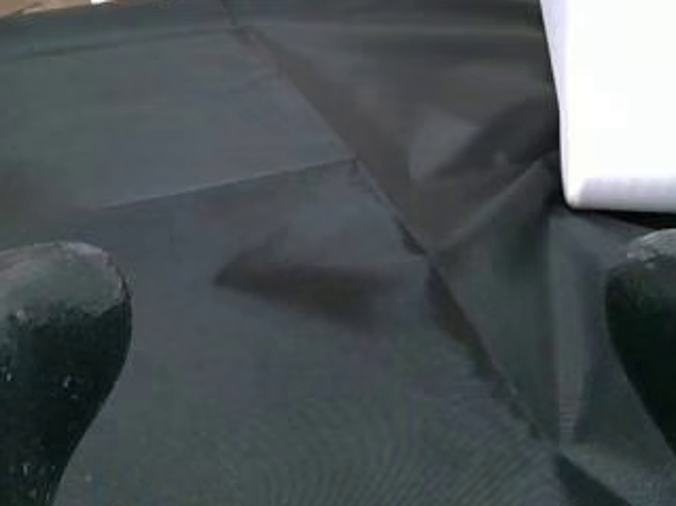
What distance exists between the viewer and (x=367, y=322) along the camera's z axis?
0.800 feet

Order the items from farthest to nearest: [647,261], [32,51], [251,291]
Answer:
[32,51]
[251,291]
[647,261]

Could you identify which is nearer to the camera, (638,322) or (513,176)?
(638,322)

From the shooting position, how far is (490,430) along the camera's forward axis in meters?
0.20

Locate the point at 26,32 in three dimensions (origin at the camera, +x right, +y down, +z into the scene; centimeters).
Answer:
(-19.3, -13.6, 52.0)

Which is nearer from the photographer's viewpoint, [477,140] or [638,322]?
[638,322]

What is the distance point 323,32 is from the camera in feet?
1.66

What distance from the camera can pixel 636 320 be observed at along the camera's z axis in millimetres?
97

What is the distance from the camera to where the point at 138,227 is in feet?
0.99

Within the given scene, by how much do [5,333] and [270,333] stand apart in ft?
0.56

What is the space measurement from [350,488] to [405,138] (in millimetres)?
196

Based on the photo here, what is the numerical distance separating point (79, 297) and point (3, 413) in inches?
0.72

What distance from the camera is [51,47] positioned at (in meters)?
0.50

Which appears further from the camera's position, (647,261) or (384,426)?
(384,426)

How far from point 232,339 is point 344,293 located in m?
0.04

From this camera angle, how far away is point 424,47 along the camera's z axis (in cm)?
45.6

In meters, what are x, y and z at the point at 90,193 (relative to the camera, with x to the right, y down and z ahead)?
(-0.097, -0.023, 0.331)

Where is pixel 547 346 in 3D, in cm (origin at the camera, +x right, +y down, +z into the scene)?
(5.5, 2.5, 22.8)

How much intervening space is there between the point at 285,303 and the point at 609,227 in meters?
0.11

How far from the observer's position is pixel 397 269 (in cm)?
26.7

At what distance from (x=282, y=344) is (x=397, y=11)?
331 millimetres

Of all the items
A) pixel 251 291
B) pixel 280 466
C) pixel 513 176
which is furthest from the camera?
pixel 513 176

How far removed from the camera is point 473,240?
28.0 cm
